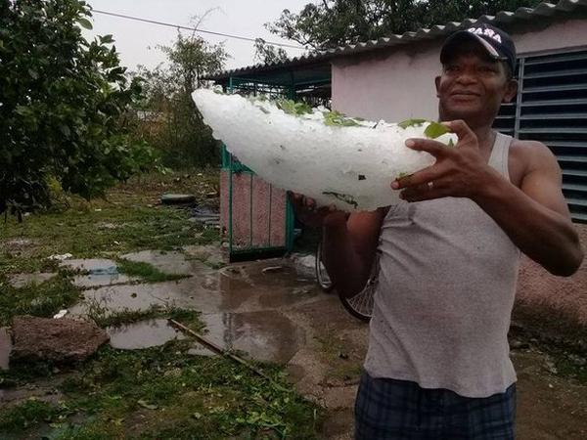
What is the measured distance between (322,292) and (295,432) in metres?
3.15

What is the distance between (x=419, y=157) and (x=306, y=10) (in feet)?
52.7

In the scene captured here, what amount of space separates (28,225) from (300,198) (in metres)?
10.6

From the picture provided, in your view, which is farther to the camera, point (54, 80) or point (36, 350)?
point (36, 350)

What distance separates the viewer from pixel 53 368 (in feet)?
13.7

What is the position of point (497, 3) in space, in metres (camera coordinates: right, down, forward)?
(4.57, -4.85, 11.77)

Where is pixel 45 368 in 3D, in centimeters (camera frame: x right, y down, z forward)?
(-194, 116, 411)

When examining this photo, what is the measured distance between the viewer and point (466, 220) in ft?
4.85

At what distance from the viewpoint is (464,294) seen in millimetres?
1484

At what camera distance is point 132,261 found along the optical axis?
307 inches

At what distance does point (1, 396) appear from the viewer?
379cm

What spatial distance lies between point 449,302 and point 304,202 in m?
0.51

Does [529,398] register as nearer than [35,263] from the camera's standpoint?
Yes

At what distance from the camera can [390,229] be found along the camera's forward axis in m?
1.65

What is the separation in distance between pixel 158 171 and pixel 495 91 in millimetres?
2263

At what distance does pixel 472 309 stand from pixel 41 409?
10.2 feet

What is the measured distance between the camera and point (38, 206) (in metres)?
3.20

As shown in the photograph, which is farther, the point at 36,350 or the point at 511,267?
the point at 36,350

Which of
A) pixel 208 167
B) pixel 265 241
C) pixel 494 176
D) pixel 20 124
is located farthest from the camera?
pixel 208 167

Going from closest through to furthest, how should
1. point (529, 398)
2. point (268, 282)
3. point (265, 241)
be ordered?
point (529, 398) → point (268, 282) → point (265, 241)

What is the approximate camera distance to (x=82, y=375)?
405 centimetres

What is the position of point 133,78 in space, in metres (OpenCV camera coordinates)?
(-0.95, -0.84, 3.12)

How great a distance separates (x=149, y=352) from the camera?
4.51 m
